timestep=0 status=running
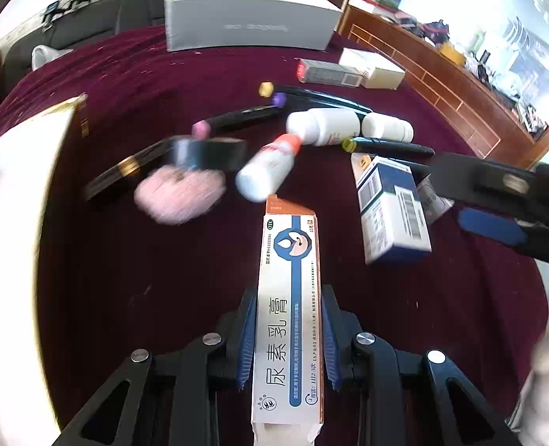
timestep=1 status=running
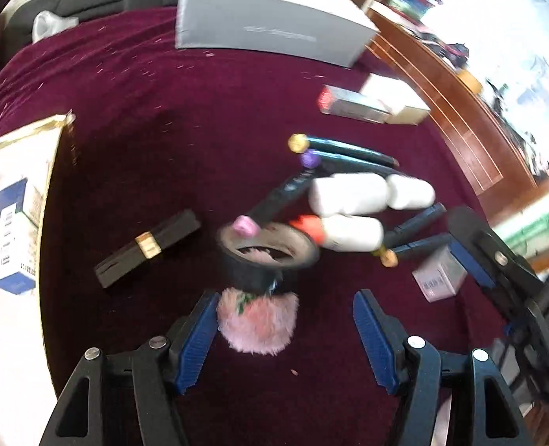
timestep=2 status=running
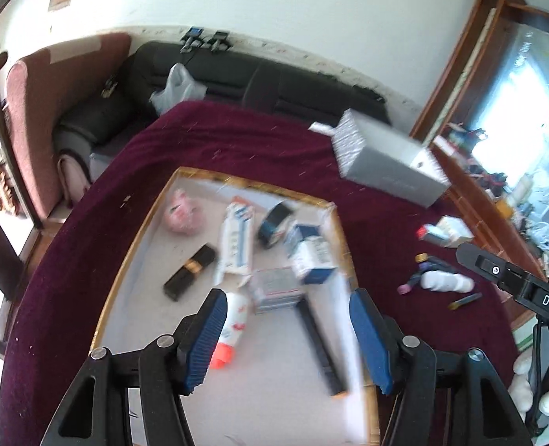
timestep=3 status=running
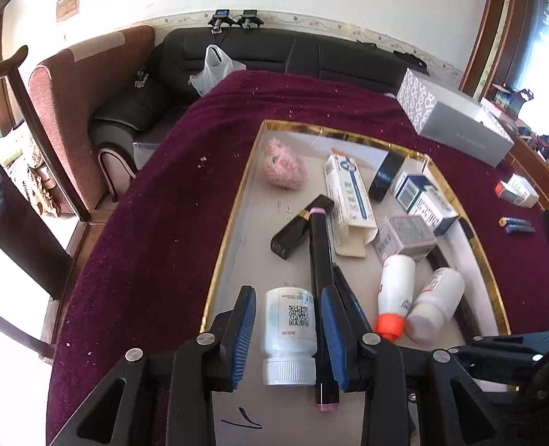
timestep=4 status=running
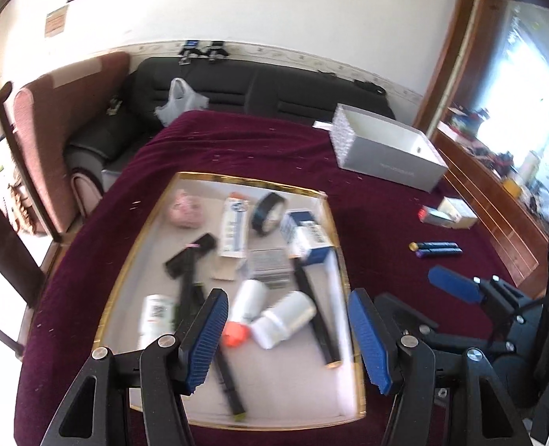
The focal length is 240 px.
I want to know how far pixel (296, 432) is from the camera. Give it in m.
0.152
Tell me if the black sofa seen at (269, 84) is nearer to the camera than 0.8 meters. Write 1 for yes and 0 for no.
0
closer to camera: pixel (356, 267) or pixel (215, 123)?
pixel (356, 267)
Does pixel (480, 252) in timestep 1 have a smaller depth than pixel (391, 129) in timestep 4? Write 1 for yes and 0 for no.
1
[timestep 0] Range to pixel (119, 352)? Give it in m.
0.102
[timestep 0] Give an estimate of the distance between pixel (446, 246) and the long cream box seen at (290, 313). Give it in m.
0.178
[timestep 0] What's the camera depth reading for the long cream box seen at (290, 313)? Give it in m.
0.100
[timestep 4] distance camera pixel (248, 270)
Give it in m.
0.247
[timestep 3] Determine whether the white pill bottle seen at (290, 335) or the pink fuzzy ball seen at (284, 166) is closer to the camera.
white pill bottle
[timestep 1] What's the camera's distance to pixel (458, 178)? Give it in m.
0.324
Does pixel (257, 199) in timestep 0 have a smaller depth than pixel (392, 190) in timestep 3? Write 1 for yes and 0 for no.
1
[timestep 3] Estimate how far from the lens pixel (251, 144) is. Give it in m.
0.297
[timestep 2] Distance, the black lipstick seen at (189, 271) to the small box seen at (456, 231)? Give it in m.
0.564
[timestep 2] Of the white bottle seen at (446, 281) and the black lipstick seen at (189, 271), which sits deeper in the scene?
white bottle
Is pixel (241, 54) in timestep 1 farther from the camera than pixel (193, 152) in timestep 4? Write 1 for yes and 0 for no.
0
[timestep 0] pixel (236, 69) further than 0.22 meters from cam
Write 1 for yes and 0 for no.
1
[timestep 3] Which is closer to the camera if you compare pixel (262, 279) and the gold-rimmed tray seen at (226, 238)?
gold-rimmed tray seen at (226, 238)
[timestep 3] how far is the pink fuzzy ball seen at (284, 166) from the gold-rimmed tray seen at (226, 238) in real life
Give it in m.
0.100
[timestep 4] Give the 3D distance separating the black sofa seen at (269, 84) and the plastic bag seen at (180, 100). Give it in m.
0.541
